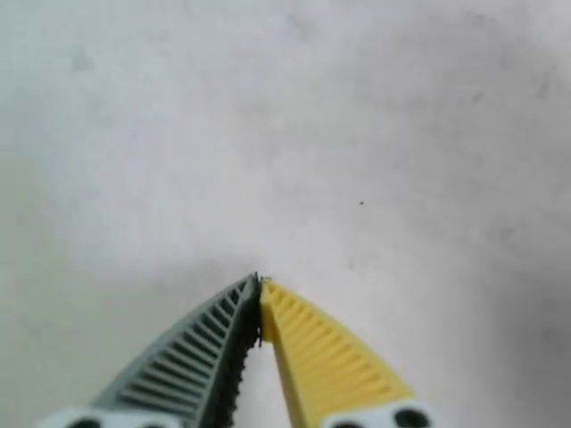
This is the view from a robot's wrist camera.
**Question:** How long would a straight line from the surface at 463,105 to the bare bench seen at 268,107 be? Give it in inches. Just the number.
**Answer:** 2.9

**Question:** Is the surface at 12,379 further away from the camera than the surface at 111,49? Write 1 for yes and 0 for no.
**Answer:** 0

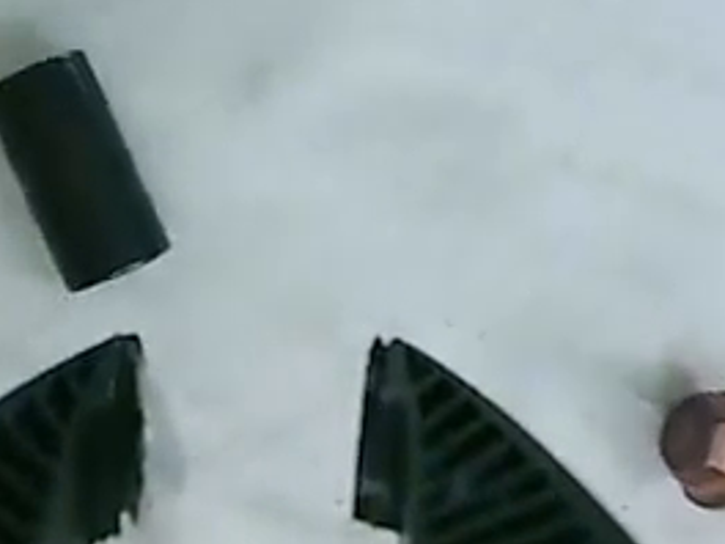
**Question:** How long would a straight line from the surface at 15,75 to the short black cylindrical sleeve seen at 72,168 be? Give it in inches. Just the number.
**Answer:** 0.6

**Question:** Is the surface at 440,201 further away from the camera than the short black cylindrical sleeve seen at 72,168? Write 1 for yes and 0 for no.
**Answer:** 1

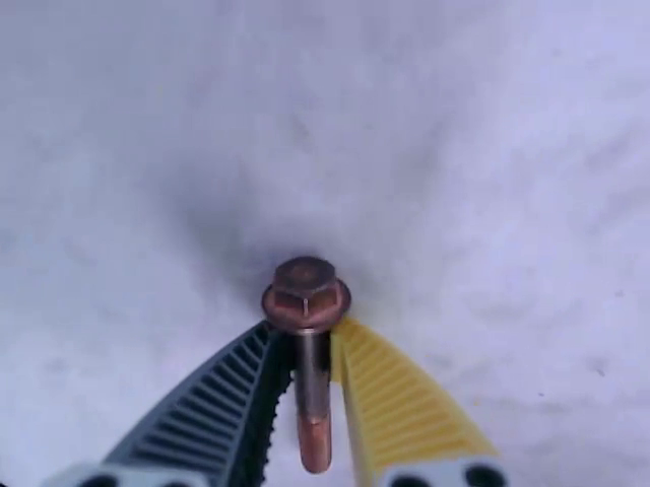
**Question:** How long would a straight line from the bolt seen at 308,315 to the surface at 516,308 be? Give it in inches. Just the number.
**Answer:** 2.0

